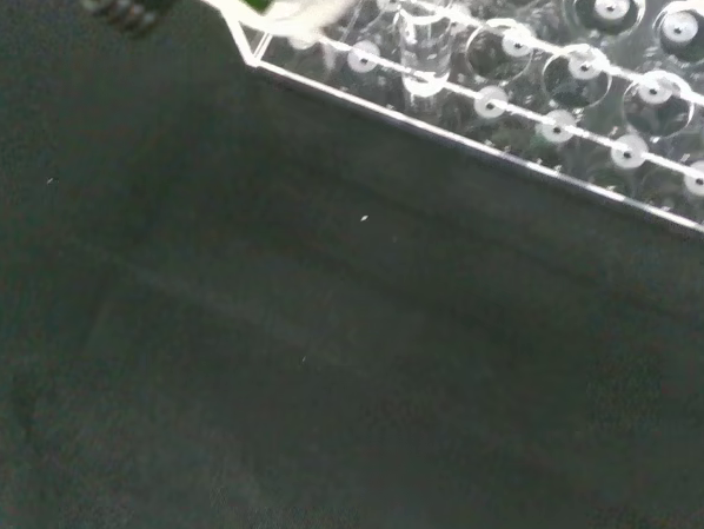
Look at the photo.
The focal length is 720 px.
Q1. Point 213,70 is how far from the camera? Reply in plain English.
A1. From the viewpoint of this photo, point 213,70 is 10.4 in away.

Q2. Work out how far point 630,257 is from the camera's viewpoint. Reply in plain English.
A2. The z-distance from the camera to point 630,257 is 9.1 in.

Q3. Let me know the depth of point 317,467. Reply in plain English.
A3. The camera's distance to point 317,467 comes out to 8.9 in.

